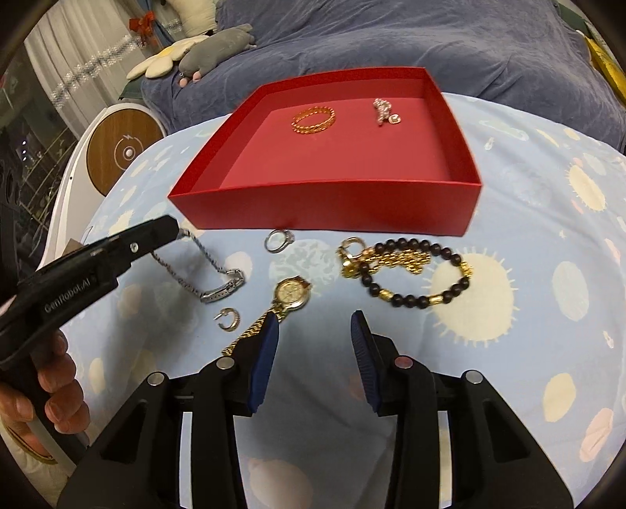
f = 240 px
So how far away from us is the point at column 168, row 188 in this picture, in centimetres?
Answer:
29.5 centimetres.
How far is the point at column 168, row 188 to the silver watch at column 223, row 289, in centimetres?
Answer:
22.2 centimetres.
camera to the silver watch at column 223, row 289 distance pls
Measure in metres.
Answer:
0.174 metres.
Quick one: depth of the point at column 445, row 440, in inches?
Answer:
3.4 inches.
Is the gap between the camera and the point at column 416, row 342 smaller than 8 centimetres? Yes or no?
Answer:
No.
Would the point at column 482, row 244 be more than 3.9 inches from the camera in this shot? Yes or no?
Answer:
Yes.
